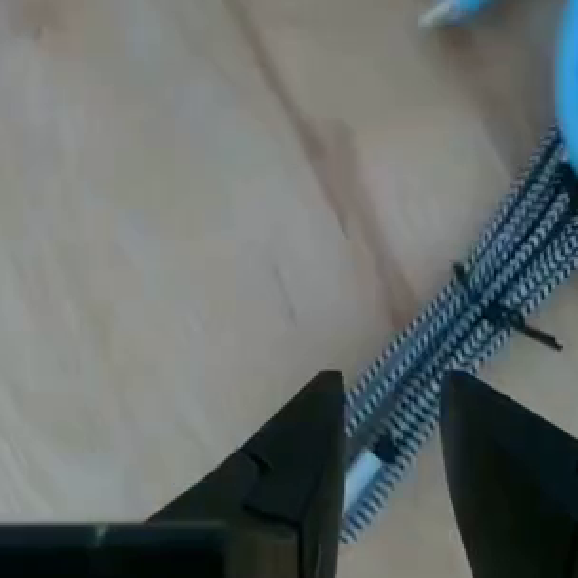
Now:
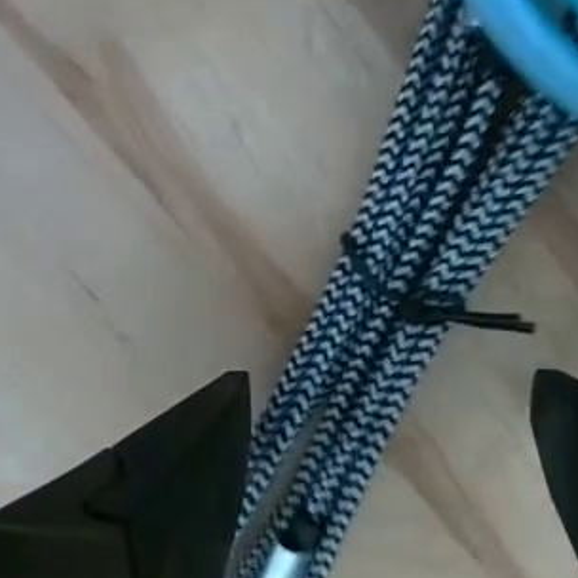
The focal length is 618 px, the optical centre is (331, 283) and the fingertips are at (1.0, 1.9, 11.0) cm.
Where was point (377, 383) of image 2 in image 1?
[458, 358]
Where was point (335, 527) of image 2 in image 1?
[407, 450]
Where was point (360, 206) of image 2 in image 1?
[470, 249]
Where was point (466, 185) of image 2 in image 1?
[538, 249]
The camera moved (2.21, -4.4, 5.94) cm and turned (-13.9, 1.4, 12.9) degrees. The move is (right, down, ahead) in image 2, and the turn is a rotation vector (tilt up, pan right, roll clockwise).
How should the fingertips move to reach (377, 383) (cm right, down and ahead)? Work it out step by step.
Same point in image 1: (458, 358)
Lens distortion: small
With the camera's turn undone = (458, 358) rotated by (13.9, -1.4, -12.9) degrees = (440, 180)
Disparity in y = 180 − 383 = -203 px
Pixels from centre = 180 − 283 = -103 px
Depth = (focal length × move down − pixels from centre × move ahead) ÷ disparity = (618 × (-4.4) − (-103) × 5.94) ÷ (-203) = (-2719.2 − (-611.82)) ÷ (-203) = -2107.38 ÷ (-203) = 10.4 cm
Right of the camera = (x − centre x) × depth ÷ focal length = (377 − 331) × 10.4 ÷ 618 = 0.8 cm
Down from the camera = (y − centre y) × depth ÷ focal length = (383 − 283) × 10.4 ÷ 618 = 1.7 cm
Offset = (right, down, depth) − fingertips = (0.8, 1.7, 10.4) − (1.0, 1.9, 11.0) = (-0.2, -0.2, -0.6) cm
Would the fingertips close on that exact spot? yes
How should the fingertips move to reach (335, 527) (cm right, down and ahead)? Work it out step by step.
Same point in image 1: (407, 450)
Lens distortion: small
With the camera's turn undone = (407, 450) rotated by (13.9, -1.4, -12.9) degrees = (407, 279)
Disparity in y = 279 − 527 = -248 px
Pixels from centre = 279 − 283 = -4 px
Depth = (focal length × move down − pixels from centre × move ahead) ÷ disparity = (618 × (-4.4) − (-4) × 5.94) ÷ (-248) = (-2719.2 − (-23.76)) ÷ (-248) = -2695.44 ÷ (-248) = 10.9 cm
Right of the camera = (x − centre x) × depth ÷ focal length = (335 − 331) × 10.9 ÷ 618 = 0.1 cm
Down from the camera = (y − centre y) × depth ÷ focal length = (527 − 283) × 10.9 ÷ 618 = 4.3 cm
Offset = (right, down, depth) − fingertips = (0.1, 4.3, 10.9) − (1.0, 1.9, 11.0) = (-0.9, 2.4, -0.1) cm
Would the fingertips close on that exact spot? no
